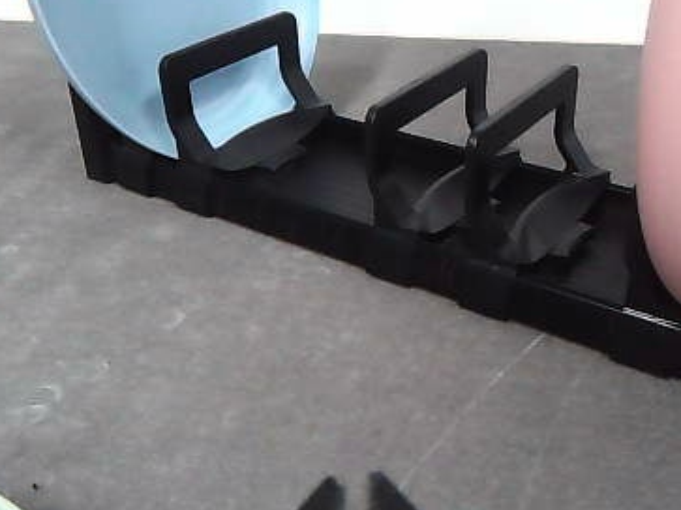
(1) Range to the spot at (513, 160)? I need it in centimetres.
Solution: Depth: 41.6 cm.
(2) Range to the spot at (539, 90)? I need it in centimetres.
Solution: Depth: 38.8 cm.
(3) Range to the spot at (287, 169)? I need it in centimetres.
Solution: Depth: 47.8 cm.
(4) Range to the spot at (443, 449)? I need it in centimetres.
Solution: Depth: 29.4 cm.
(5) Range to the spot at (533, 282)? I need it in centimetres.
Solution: Depth: 34.9 cm.
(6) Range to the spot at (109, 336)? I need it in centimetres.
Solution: Depth: 35.5 cm.
